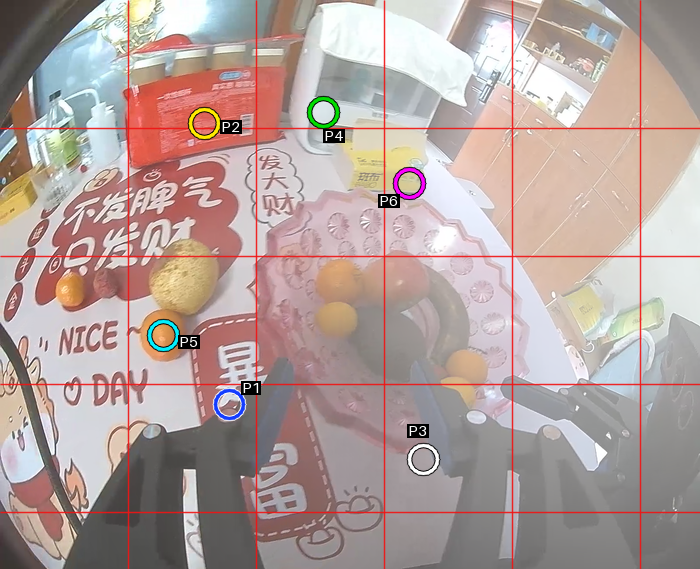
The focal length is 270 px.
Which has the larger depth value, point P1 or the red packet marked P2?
The red packet marked P2

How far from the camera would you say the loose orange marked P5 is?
Approx. 18.0 cm

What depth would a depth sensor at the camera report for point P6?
Approx. 41.7 cm

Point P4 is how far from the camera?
Approx. 35.7 cm

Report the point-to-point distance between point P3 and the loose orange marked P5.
Approx. 25.5 cm

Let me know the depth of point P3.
Approx. 21.4 cm

